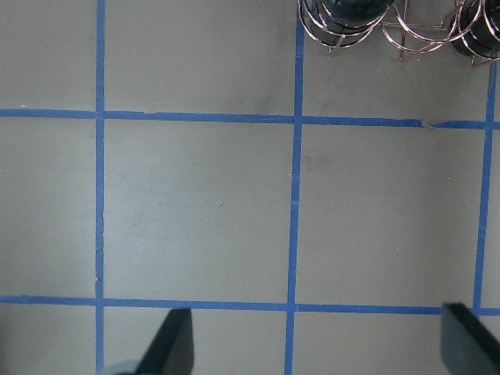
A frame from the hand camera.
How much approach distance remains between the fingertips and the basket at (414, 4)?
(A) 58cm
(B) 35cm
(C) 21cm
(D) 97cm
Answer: B
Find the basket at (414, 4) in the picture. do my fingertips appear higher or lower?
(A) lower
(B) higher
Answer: A
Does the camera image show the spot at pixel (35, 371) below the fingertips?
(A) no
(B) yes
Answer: B
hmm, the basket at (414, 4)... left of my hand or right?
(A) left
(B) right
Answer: B
